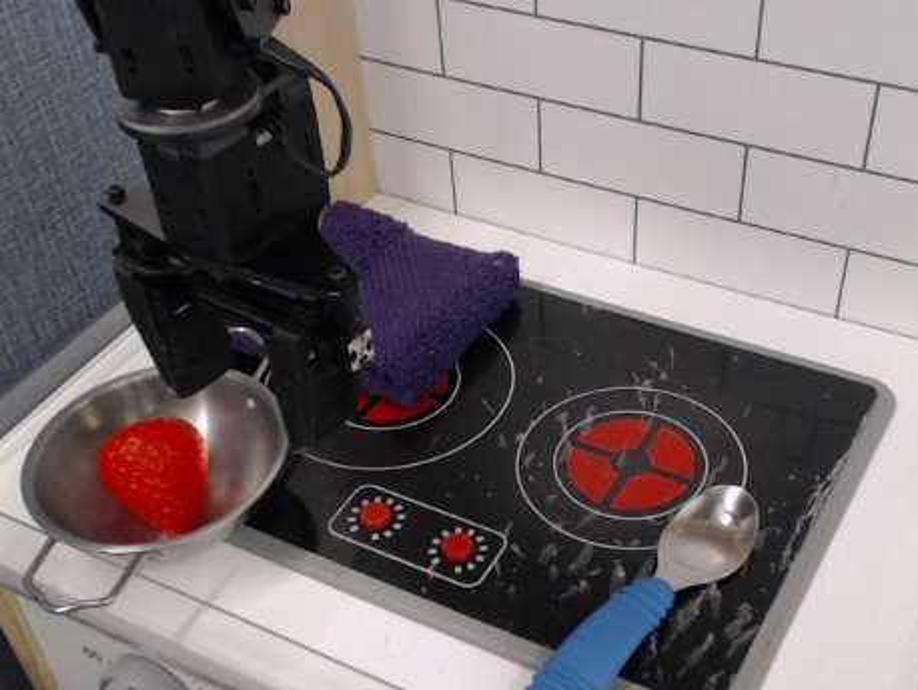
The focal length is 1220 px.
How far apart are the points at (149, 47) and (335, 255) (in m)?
0.07
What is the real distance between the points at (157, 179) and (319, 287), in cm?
5.7
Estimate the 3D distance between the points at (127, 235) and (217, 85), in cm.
8.8
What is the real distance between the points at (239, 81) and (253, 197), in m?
0.03
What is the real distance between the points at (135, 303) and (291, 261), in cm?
6.8
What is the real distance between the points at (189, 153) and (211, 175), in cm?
0.8
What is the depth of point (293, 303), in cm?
35.4
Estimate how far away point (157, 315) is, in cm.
38.9
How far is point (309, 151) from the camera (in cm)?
36.2
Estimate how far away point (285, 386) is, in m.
0.36
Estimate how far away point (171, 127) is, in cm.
31.9
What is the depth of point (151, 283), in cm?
38.2
